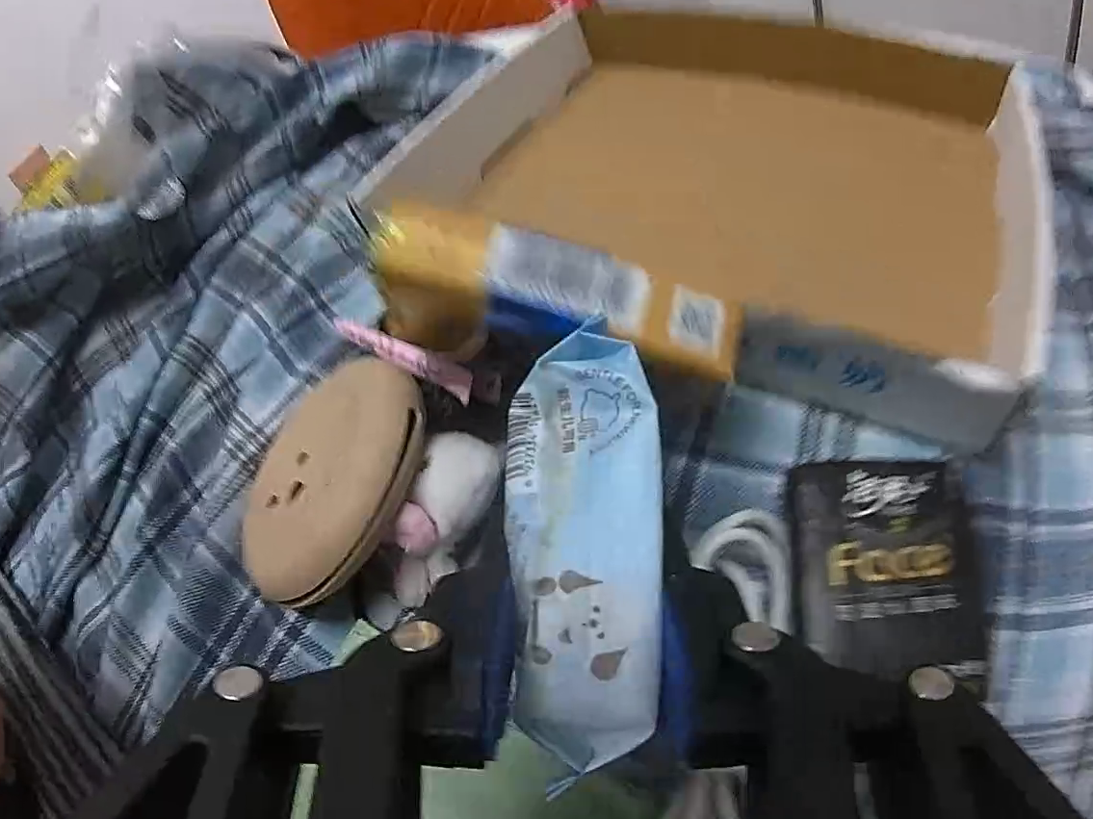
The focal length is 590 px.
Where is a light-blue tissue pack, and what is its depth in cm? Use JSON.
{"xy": [585, 448], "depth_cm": 10.5}
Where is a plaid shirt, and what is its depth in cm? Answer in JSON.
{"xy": [168, 361], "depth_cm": 24.0}
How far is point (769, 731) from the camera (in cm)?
6.0
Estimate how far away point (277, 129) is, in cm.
28.8
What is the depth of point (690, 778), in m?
0.109
